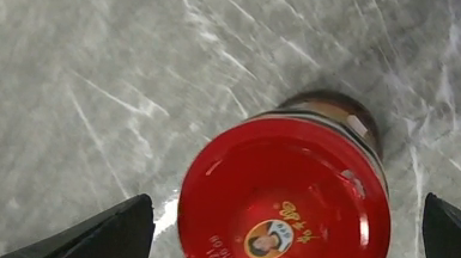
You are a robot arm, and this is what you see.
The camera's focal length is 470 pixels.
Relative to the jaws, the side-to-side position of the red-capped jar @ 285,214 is 1 millimetre to the right.
